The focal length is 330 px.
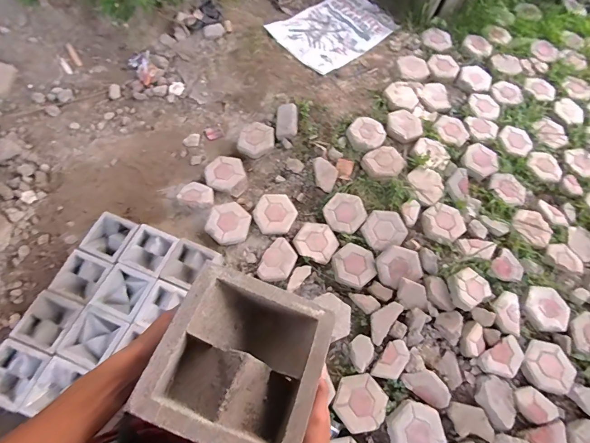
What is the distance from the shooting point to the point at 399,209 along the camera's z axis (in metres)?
1.678

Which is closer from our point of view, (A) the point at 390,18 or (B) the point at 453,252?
(B) the point at 453,252

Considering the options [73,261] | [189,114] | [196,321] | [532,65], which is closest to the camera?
[196,321]

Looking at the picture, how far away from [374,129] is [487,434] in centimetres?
147.5

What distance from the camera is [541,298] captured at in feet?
5.087

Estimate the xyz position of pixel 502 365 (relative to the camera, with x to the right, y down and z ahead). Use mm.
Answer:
(870, 601, 1390)

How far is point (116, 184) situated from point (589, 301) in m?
2.408

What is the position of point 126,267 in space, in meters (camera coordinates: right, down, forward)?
(-0.734, 0.198, 1.445)

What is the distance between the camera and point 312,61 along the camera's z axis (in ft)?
7.022

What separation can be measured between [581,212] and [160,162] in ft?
7.528

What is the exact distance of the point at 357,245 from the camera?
164.9cm

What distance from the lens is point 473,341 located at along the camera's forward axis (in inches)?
56.74

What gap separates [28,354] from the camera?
127.2 cm

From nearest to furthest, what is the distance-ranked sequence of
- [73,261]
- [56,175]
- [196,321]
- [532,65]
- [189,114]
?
[196,321] < [73,261] < [56,175] < [189,114] < [532,65]

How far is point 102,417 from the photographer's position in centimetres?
40.2

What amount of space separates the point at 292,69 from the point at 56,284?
1725mm

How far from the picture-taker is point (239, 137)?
1.844 m

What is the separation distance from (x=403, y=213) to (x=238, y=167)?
0.882 metres

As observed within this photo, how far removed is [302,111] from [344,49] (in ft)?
2.143

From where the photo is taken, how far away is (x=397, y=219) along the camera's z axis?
1.635m

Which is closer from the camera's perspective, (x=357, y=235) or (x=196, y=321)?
(x=196, y=321)

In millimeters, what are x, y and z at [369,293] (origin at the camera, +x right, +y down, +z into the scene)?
(345, 331, 1531)

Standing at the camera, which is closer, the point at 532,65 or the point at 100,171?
the point at 100,171
